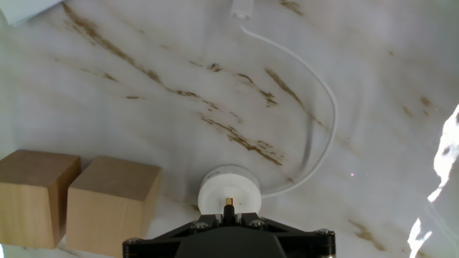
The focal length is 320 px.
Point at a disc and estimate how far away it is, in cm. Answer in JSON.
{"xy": [229, 188], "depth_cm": 29.4}
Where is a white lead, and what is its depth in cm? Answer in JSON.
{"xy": [335, 122], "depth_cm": 29.0}
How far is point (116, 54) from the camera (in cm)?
27.2
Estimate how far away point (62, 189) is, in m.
0.278
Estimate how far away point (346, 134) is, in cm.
29.5
